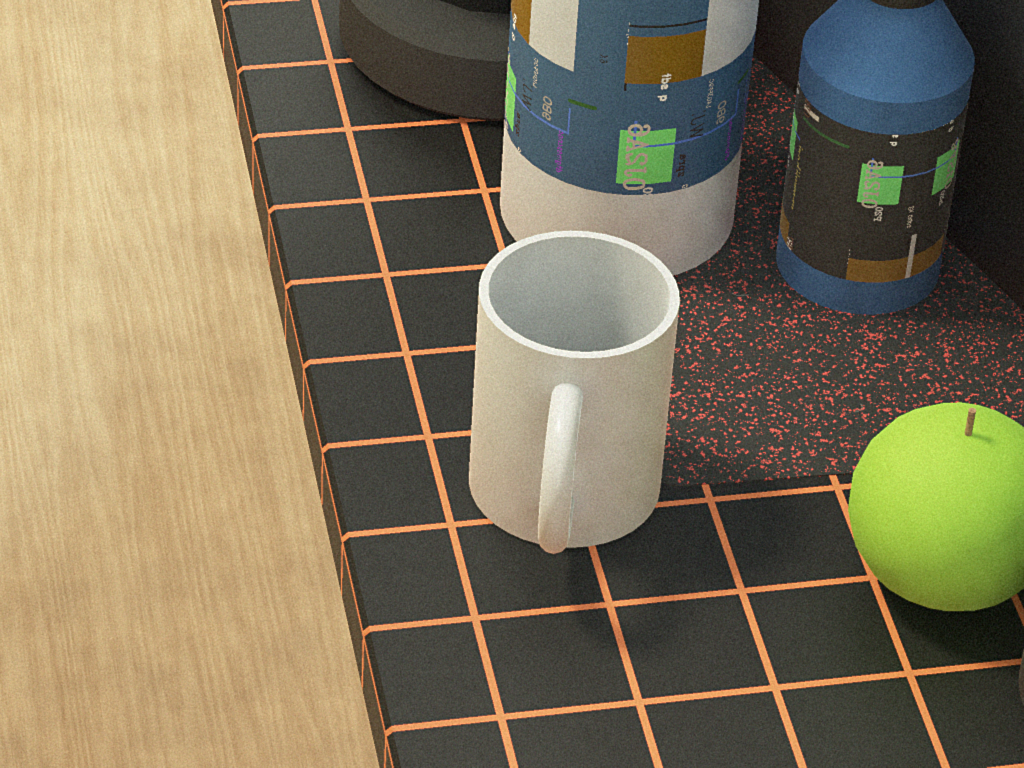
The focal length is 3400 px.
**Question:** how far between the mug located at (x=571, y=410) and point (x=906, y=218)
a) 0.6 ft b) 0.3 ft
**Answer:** a)

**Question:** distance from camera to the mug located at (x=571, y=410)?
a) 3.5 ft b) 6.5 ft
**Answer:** a)

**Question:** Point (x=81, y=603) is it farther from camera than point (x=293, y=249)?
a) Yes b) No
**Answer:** a)

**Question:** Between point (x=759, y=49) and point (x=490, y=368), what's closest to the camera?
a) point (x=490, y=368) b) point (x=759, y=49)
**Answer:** a)

